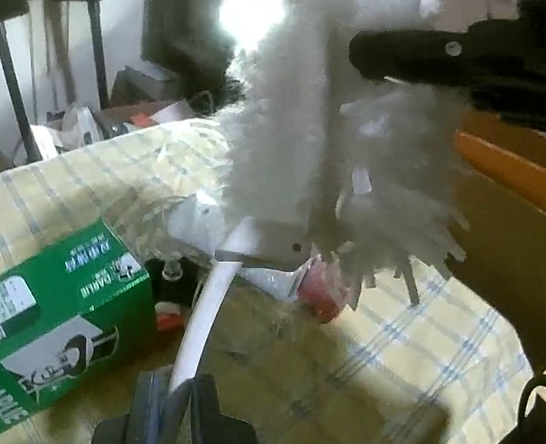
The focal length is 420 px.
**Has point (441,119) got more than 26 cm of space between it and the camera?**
no

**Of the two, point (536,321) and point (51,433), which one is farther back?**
point (536,321)

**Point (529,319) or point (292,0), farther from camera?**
point (529,319)

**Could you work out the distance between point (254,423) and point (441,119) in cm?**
16.8 cm

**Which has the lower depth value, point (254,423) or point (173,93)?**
point (254,423)

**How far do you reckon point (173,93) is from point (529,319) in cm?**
84.9 cm

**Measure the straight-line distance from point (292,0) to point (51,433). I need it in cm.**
22.7 cm

